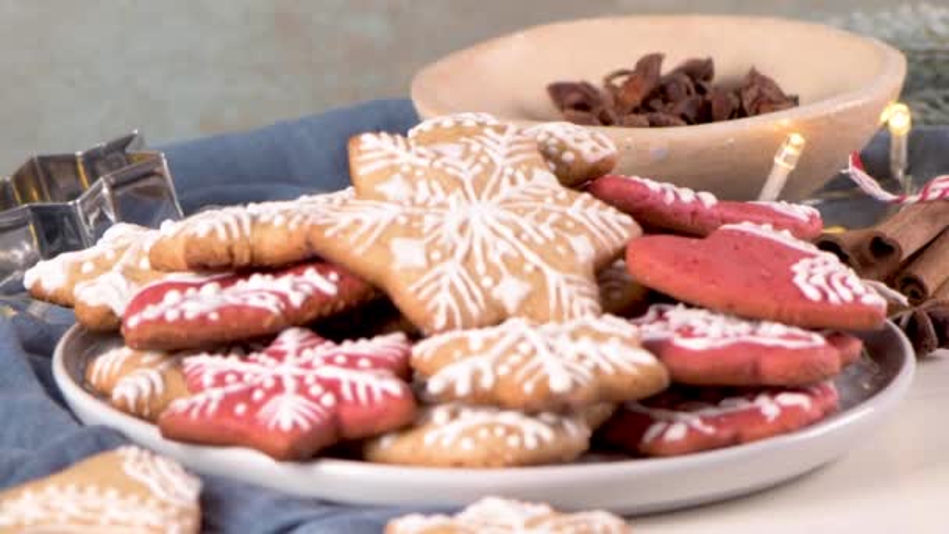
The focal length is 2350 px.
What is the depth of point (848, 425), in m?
0.642
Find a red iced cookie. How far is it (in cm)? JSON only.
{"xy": [757, 277], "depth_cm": 65.8}
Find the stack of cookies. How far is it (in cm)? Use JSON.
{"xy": [475, 308], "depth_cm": 65.5}
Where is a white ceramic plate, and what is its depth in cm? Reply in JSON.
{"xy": [553, 480], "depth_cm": 61.0}
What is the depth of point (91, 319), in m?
0.726
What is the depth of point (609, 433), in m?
0.642
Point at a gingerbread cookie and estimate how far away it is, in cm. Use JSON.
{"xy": [470, 230], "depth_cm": 67.4}
